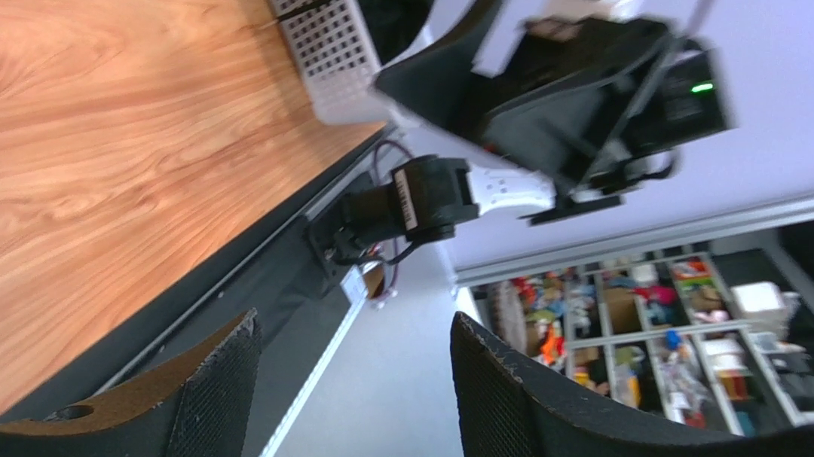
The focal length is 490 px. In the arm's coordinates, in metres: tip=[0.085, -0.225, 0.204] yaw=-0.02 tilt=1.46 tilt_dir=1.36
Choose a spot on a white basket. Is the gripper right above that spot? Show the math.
White basket: pixel (328, 36)
Spot straight below the gripper: (9, 390)
Offset right in the picture: about 0.161 m
Offset up in the picture: about 0.394 m
Picture right, in the arm's axes = (cos(yaw), sin(yaw)) = (cos(-0.02), sin(-0.02)) = (1.000, -0.020)
Picture up, in the arm's axes = (-sin(yaw), cos(yaw)) = (0.020, 1.000)
Move = offset right * picture right + offset up * picture up = 0.161 * (1.000, -0.020) + 0.394 * (0.020, 1.000) = (0.169, 0.391) m
Target = tip + move = (0.085, -0.225) + (0.169, 0.391) = (0.254, 0.166) m
Distance to move = sqrt(0.169^2 + 0.391^2) = 0.426 m
Lined up (within 0.02 m)? 0.426 >= 0.02, so no
